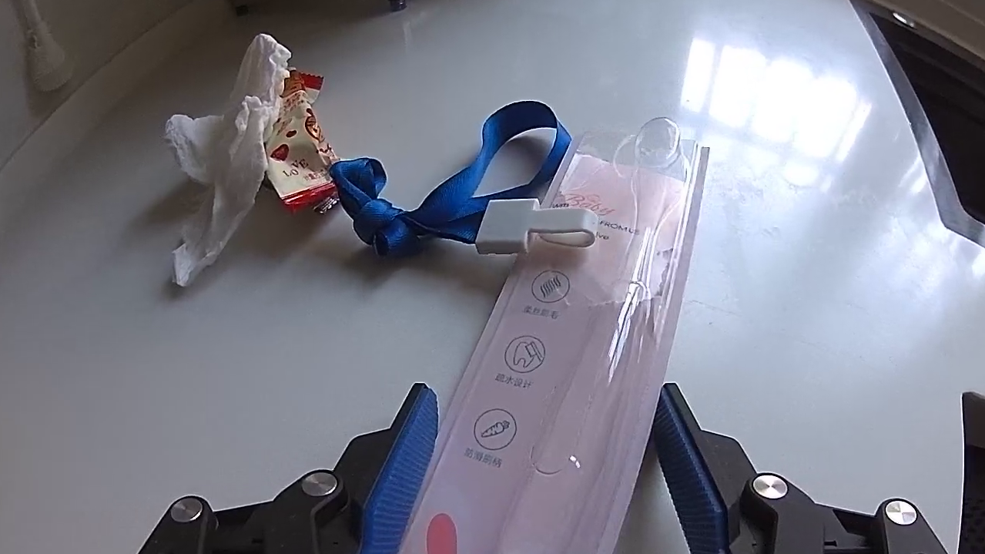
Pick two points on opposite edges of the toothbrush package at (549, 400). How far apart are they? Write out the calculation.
Real size ≈ 5.4 cm
Edges: (468, 365), (646, 442)
Size in the image = √((646 − 468)² + (442 − 365)²) = 194 px
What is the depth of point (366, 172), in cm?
15.7
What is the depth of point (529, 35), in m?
0.265
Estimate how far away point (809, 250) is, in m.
0.163
